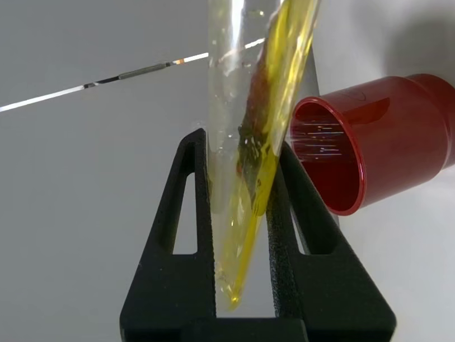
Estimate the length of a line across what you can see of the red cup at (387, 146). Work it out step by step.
Real size ≈ 7.3 cm
Edges: (361, 85), (406, 189)
Apparent size = √((406 − 361)² + (189 − 85)²) = 113 px
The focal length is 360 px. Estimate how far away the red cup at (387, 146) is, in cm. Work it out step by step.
Distance = focal length × real size / apparent size = 360 × 7.3 / 113 = 23.3 cm
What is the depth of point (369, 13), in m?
0.288
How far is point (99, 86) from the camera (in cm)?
34.0
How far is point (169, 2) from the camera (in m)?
0.339
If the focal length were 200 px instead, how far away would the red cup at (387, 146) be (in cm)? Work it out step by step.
Distance = focal length × real size / apparent size = 200 × 7.3 / 113 = 12.9 cm
